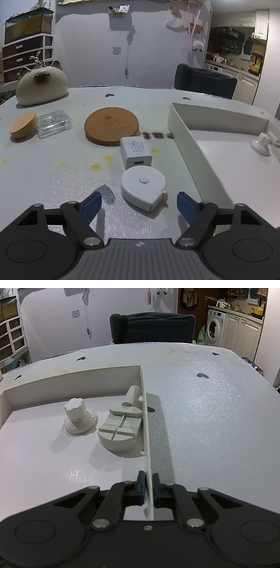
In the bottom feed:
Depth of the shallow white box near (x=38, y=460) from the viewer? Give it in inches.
7.3 inches
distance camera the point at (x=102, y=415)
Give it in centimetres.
24.0 centimetres
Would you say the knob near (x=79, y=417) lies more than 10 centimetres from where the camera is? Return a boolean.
true
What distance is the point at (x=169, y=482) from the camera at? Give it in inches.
6.4 inches
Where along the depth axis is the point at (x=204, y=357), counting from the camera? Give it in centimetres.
40.5 centimetres
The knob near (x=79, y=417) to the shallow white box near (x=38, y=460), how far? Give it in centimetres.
8.5 centimetres
